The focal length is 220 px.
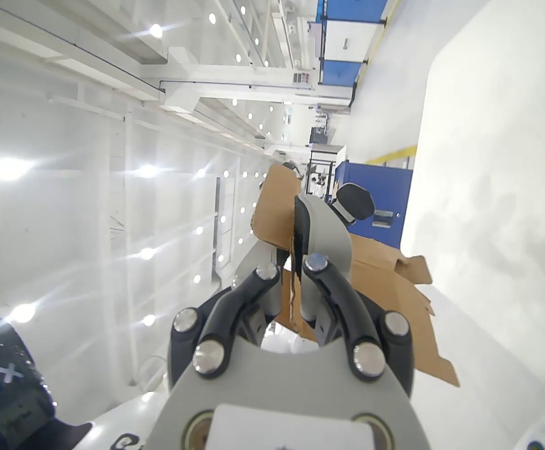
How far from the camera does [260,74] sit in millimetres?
3956

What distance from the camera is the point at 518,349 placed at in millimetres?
255

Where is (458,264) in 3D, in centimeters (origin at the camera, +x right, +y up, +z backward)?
(35.9, -7.8, -39.3)

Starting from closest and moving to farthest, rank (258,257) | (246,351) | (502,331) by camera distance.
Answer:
(246,351)
(258,257)
(502,331)

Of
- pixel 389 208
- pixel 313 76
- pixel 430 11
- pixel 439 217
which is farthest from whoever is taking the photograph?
pixel 313 76

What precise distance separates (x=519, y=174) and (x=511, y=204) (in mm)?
47

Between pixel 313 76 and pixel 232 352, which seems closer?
pixel 232 352

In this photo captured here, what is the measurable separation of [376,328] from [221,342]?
0.050m

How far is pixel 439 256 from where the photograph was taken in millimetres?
448

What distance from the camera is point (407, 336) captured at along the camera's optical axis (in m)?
0.066

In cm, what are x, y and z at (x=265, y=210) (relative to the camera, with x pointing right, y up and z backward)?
(-0.2, 0.9, -12.3)

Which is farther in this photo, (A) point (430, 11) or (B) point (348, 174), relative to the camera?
(A) point (430, 11)

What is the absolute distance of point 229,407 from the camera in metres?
0.052

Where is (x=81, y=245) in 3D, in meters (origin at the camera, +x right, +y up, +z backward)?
(-2.715, -0.301, -3.126)

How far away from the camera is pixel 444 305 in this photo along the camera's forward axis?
0.415 metres

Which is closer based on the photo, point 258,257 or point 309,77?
point 258,257

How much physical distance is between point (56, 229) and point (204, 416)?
3.962m

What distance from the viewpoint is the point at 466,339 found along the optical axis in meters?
0.351

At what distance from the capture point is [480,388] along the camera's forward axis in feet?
0.995

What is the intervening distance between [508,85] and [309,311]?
511 millimetres

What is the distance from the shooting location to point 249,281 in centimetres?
8.6

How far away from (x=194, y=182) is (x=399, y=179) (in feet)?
15.587

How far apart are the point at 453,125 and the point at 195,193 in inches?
206.01
